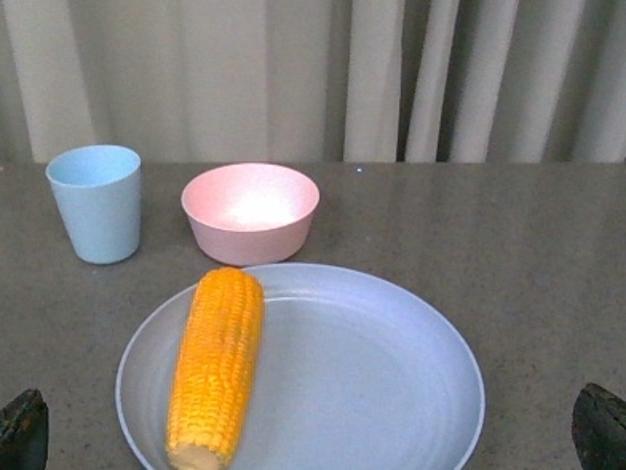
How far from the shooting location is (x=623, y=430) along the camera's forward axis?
0.295 ft

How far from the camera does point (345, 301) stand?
0.478 m

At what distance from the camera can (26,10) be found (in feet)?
1.994

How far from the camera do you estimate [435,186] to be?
689mm

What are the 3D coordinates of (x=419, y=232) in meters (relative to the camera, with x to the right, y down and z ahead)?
(0.097, -0.002, 0.603)

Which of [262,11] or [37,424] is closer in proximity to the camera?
[37,424]

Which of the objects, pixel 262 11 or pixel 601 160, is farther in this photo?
pixel 601 160

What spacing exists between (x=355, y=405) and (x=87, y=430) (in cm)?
16.9

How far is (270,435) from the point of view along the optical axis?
14.92 inches

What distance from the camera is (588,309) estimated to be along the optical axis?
0.514 meters

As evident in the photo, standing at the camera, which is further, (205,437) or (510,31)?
(510,31)

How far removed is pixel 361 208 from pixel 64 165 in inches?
11.17

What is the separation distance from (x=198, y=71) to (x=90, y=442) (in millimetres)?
415

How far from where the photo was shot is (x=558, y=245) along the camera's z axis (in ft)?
1.944

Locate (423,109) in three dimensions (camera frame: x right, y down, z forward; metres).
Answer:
(0.116, -0.132, 0.691)

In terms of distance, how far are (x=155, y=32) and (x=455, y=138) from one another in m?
0.343

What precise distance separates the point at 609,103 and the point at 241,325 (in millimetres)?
517

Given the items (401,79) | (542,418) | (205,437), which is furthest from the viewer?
(401,79)

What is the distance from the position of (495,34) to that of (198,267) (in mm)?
368

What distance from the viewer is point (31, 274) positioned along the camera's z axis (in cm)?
52.2

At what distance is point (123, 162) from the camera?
54.1cm

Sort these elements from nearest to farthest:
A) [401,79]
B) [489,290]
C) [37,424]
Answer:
[37,424] → [489,290] → [401,79]

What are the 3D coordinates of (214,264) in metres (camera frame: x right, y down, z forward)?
(-0.085, 0.026, 0.545)
